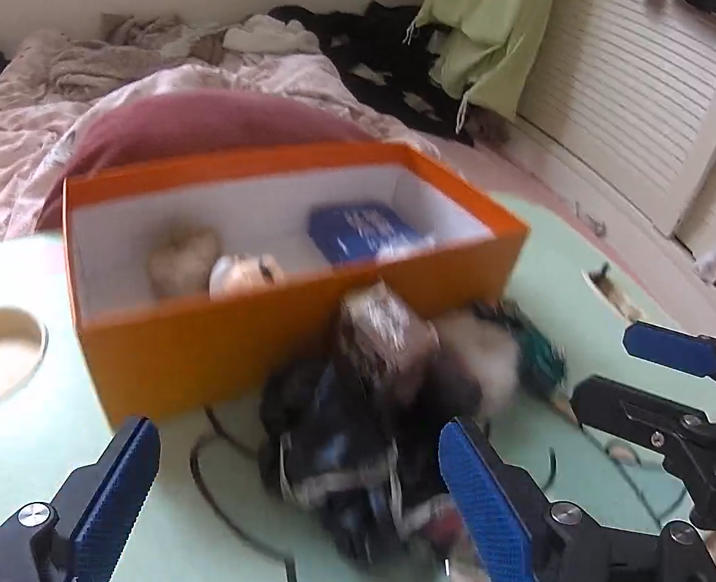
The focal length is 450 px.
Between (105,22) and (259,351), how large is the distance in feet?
4.023

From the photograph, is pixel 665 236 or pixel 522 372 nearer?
pixel 522 372

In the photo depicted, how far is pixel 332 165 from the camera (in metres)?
0.296

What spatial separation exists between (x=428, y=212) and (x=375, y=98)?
928 millimetres

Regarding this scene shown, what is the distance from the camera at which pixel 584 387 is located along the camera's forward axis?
146 millimetres

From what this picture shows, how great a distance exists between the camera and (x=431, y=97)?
1.167 meters

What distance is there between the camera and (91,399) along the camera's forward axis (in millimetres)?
178

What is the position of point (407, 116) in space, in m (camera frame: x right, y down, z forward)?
(0.141, -0.465, 1.129)

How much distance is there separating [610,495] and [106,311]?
0.292 meters

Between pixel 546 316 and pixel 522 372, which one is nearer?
pixel 522 372

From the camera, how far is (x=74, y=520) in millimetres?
60

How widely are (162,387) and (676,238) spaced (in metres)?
0.970

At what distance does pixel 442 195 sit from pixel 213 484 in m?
0.234

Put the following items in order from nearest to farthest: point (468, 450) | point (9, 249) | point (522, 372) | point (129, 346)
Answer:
point (468, 450)
point (129, 346)
point (522, 372)
point (9, 249)

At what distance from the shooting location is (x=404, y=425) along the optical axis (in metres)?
0.176

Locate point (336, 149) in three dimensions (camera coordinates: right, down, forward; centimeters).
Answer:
(-1.3, -9.5, 29.1)

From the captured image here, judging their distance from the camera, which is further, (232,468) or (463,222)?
(463,222)

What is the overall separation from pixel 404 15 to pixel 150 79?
861 millimetres

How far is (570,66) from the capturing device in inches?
35.59

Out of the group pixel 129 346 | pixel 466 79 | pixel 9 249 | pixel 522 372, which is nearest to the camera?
pixel 129 346

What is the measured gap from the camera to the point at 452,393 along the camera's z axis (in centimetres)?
17.8

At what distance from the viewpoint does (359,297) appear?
7.14 inches

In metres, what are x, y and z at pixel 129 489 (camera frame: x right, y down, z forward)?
(-0.048, 0.043, 0.080)
